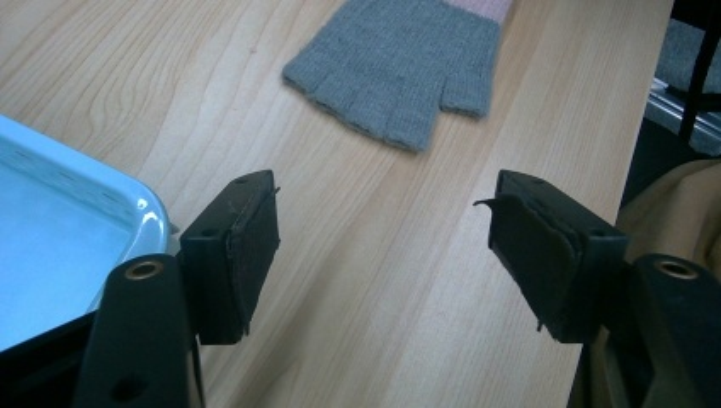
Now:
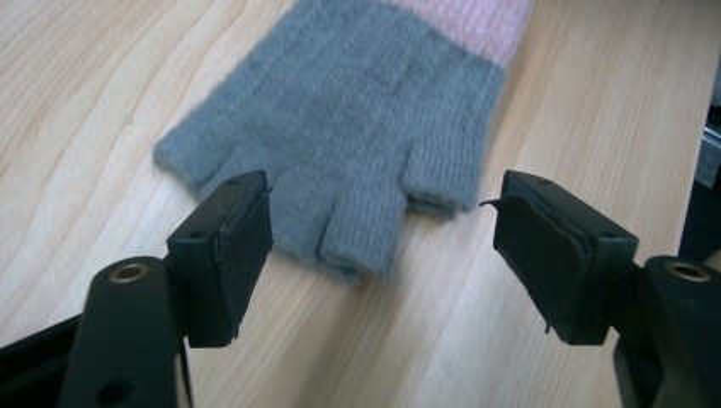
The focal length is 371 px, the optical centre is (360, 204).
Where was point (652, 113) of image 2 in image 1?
[619, 55]
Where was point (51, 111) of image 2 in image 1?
[202, 44]
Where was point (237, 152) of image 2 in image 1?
[331, 70]
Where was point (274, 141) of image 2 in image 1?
[356, 64]
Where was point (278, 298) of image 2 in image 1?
[363, 164]
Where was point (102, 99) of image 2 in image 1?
[234, 36]
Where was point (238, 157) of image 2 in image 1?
[333, 73]
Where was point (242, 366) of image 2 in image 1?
[343, 203]
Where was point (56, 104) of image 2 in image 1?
[205, 39]
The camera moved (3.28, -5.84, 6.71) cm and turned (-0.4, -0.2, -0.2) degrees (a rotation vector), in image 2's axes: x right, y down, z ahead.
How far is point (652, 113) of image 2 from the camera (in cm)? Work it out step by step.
In image 1: (619, 55)
Lens distortion: small
With the camera's turn undone = (619, 55) rotated by (0.4, 0.2, 0.2) degrees = (622, 53)
Shift in y = 53 - 113 = -60 px
Pixels from centre = 53 - 204 = -151 px
Depth = (focal length * move down - pixels from centre * move ahead) / shift = (371 * (-5.84) - (-151) * 6.71) / (-60) = (-2166.64 - (-1013.21)) / (-60) = -1153.43 / (-60) = 19.2 cm
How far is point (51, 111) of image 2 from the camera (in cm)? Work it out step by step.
In image 1: (202, 44)
Lens distortion: small
With the camera's turn undone = (202, 44) rotated by (0.4, 0.2, 0.2) degrees = (204, 41)
Shift in x = 204 - 51 = 153 px
Pixels from centre = 204 - 360 = -156 px
Depth = (focal length * move right - pixels from centre * move ahead) / shift = (371 * 3.28 - (-156) * 6.71) / 153 = (1216.88 - (-1046.76)) / 153 = 2263.64 / 153 = 14.8 cm
